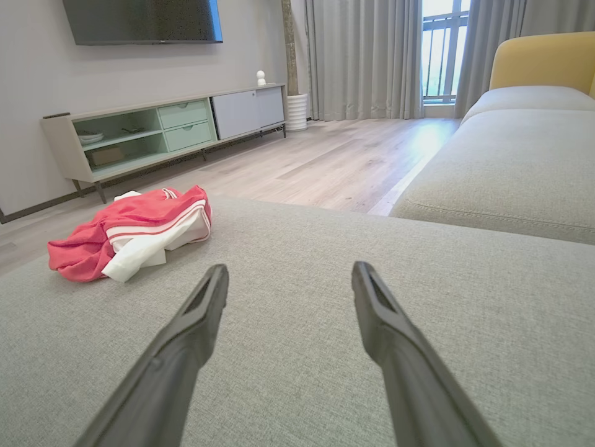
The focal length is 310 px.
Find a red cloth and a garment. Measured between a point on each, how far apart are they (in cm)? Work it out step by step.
Red cloth: at (82, 253), depth ≈ 37.2 cm
Garment: at (154, 221), depth ≈ 40.2 cm
Offset across the image ≈ 8.7 cm
Depth offset = 40.2 - 37.2 = 3.0 cm
Straight-line distance = sqrt(offset across the image^2 + depth offset^2) = sqrt(8.7^2 + 3.0^2) = 9.2 cm
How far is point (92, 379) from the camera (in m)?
0.244
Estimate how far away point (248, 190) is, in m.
1.781
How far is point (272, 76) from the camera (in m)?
3.283
